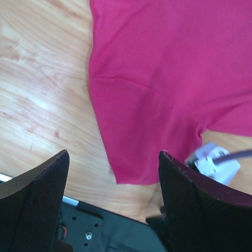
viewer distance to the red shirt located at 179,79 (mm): 325
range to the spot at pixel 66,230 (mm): 334
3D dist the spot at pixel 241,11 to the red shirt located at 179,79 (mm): 139
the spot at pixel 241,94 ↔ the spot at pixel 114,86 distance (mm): 220
